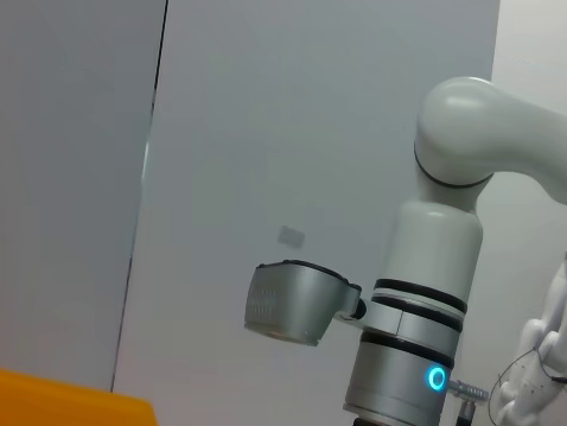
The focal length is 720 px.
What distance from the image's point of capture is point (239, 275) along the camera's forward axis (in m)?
0.862

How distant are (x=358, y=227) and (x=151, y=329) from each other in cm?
28.2

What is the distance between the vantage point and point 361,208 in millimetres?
834

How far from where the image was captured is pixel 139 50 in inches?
33.39

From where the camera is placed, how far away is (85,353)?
828 millimetres

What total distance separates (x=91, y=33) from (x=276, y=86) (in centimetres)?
22.5

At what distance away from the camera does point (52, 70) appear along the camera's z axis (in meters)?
0.692

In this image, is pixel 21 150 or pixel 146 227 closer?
pixel 21 150

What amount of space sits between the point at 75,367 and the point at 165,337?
115 mm

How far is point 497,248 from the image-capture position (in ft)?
8.157

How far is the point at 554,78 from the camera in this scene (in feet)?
8.299

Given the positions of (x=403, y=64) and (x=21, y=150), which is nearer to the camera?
(x=21, y=150)

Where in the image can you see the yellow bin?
[6,425]

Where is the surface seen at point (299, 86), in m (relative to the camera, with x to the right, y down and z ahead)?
(0.019, -0.151, 0.854)

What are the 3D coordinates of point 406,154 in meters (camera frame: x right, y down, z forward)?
(0.139, -0.066, 0.824)

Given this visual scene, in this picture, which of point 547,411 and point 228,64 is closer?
point 228,64

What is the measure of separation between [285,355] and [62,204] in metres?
0.307

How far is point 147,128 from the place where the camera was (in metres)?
0.895
